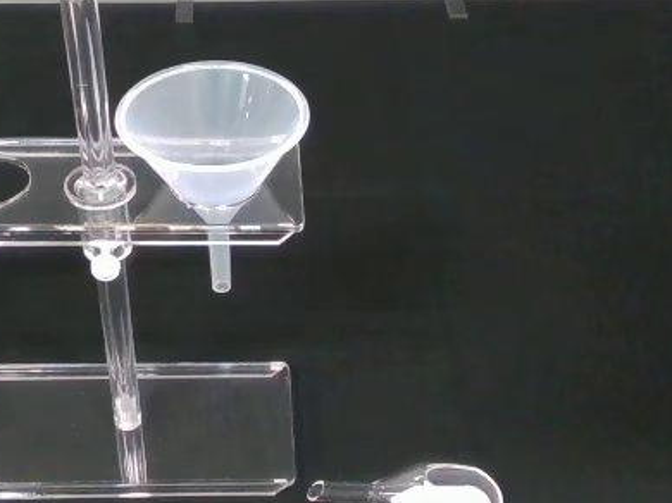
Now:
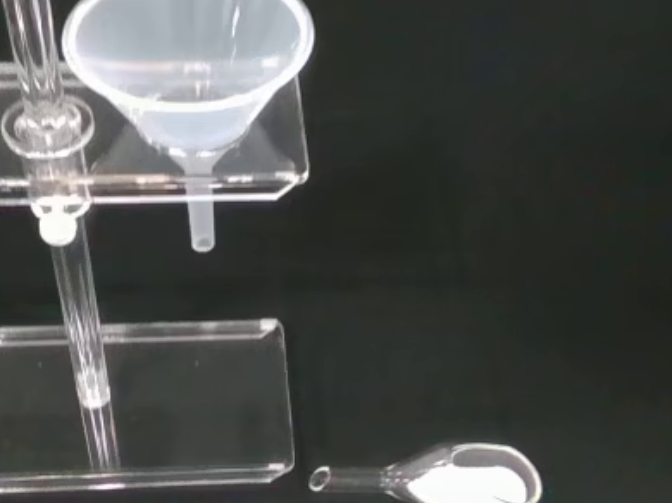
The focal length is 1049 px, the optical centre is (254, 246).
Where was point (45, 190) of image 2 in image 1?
[96, 235]
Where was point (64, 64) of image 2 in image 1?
[116, 139]
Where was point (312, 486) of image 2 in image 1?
[309, 497]
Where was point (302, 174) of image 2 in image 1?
[299, 225]
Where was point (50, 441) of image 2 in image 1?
[89, 457]
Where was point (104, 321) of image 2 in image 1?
[138, 358]
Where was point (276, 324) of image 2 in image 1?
[284, 366]
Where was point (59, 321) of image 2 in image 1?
[102, 356]
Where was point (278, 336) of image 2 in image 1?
[285, 375]
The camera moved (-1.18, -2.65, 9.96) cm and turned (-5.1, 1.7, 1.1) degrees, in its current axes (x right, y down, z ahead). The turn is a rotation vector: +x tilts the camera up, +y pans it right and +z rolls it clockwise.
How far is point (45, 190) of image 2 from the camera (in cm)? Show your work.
Same point in image 1: (96, 235)
Lens distortion: small
Corrected for the turn = (96, 235) rotated by (5.1, -1.7, -1.1) degrees = (62, 144)
Disparity in y = 144 - 190 = -46 px
Pixels from centre = 144 - 246 = -102 px
Depth = (focal length * move down - pixels from centre * move ahead) / disparity = (1049 * (-2.65) - (-102) * 9.96) / (-46) = (-2779.85 - (-1015.92)) / (-46) = -1763.93 / (-46) = 38.3 cm
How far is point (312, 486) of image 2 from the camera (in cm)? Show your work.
Same point in image 1: (309, 497)
Lens distortion: small
Corrected for the turn = (309, 497) rotated by (5.1, -1.7, -1.1) degrees = (281, 399)
Disparity in y = 399 - 486 = -87 px
Pixels from centre = 399 - 246 = 153 px
Depth = (focal length * move down - pixels from centre * move ahead) / disparity = (1049 * (-2.65) - 153 * 9.96) / (-87) = (-2779.85 - 1523.88) / (-87) = -4303.73 / (-87) = 49.5 cm
